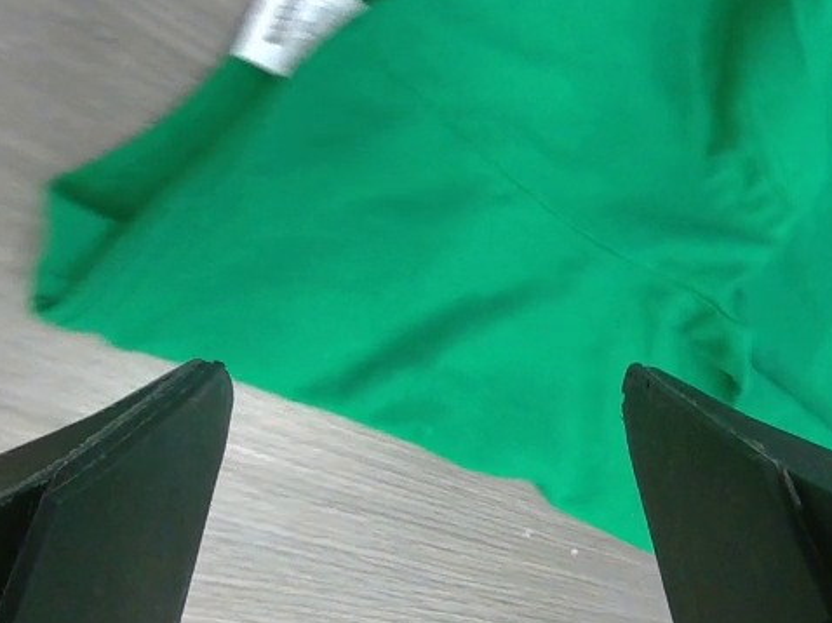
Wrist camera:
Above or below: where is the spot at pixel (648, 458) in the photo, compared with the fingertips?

In the photo, the spot at pixel (648, 458) is below the fingertips.

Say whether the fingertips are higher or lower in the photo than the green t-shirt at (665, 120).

The fingertips are lower in the photo.

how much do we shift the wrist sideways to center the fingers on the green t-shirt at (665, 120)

The left/right gap between the gripper fingers and the green t-shirt at (665, 120) measures 9 cm to the right.

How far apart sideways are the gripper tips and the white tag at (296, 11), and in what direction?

To be in line with the white tag at (296, 11), the fingertips should slide 4 cm to the left.

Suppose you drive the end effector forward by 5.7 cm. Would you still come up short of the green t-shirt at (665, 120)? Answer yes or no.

yes

